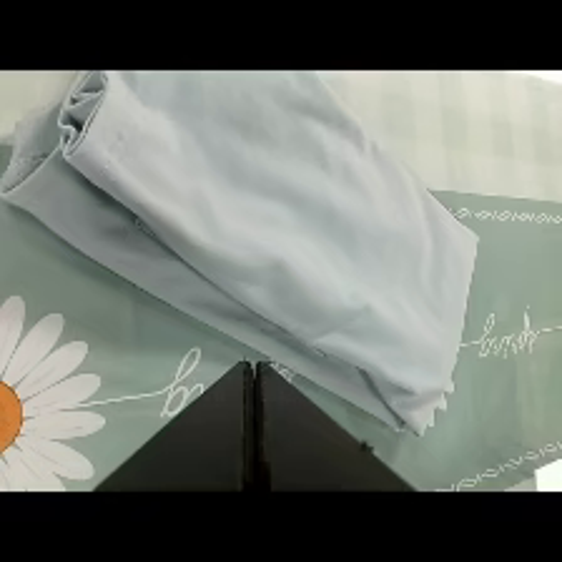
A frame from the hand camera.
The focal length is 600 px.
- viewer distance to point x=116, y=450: 0.32 meters
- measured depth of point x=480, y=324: 0.53 meters
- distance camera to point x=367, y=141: 0.43 meters
